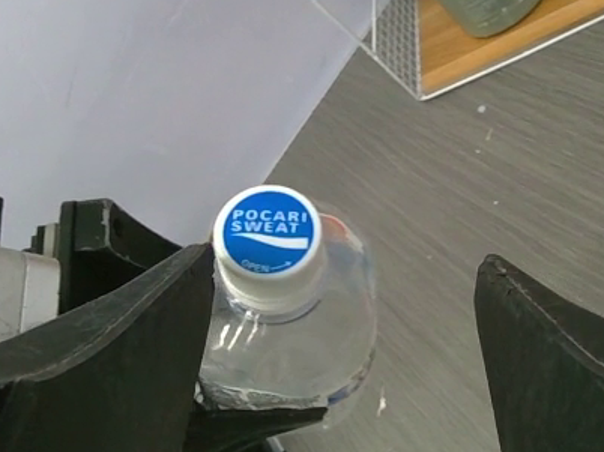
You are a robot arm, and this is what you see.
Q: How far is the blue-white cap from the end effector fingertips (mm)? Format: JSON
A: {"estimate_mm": 19}
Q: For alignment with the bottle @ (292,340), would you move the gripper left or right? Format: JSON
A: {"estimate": "left"}
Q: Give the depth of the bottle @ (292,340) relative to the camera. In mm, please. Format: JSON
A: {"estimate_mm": 181}
